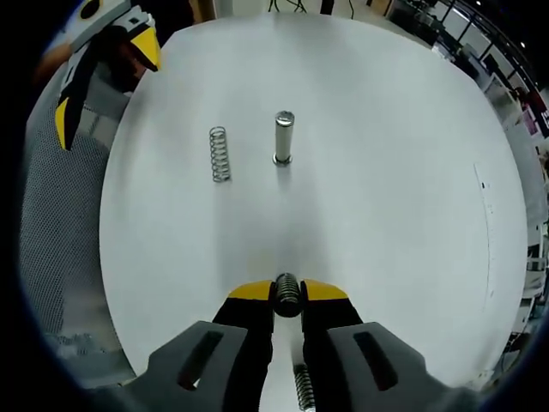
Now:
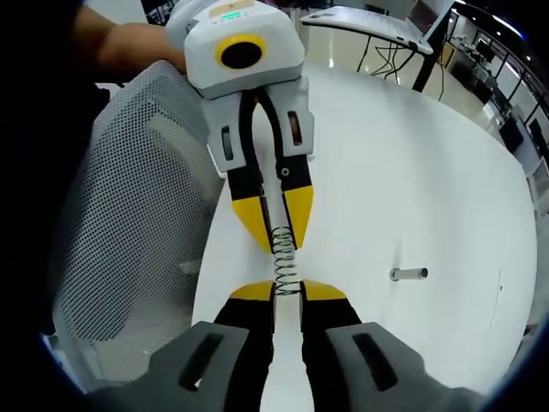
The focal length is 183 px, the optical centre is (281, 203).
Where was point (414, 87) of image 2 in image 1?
[322, 12]
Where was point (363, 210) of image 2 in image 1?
[224, 103]
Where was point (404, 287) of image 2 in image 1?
[300, 170]
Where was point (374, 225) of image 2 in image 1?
[238, 111]
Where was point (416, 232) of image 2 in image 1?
[303, 107]
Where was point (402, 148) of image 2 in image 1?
[282, 49]
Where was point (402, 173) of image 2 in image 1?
[279, 64]
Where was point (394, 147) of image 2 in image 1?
[270, 49]
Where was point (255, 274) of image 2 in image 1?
[127, 197]
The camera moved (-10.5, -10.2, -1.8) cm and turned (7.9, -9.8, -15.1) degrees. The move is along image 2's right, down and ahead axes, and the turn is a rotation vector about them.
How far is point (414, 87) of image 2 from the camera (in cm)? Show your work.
Same point in image 1: (322, 12)
Lens distortion: too large to triangulate
Depth ≈ 37.2 cm
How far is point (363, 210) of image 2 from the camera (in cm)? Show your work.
Same point in image 1: (224, 103)
Lens distortion: too large to triangulate
Depth ≈ 21.0 cm
